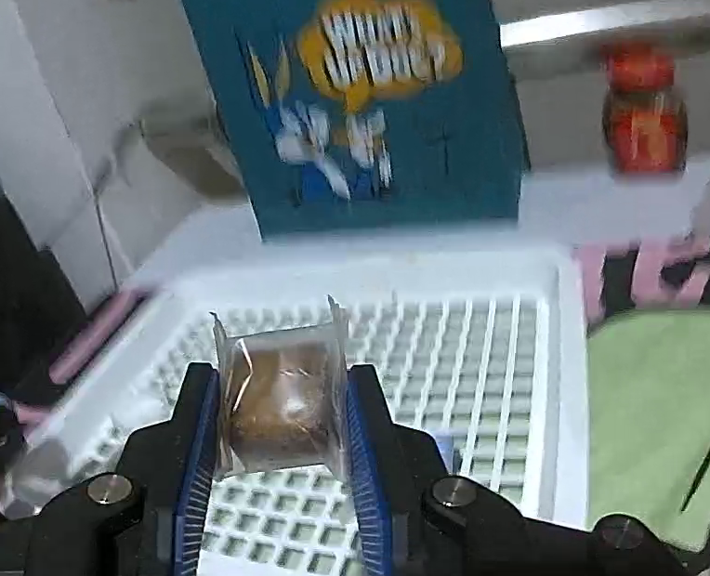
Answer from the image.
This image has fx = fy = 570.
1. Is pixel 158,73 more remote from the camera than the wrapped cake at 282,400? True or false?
true
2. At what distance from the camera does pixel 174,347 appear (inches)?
16.8 inches from the camera.
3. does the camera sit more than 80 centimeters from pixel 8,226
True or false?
false
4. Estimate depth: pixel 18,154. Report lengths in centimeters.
Close to 57.9 centimeters.
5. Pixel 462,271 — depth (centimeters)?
That's 38.7 centimeters.
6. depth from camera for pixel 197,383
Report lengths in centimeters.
That's 11.0 centimeters.
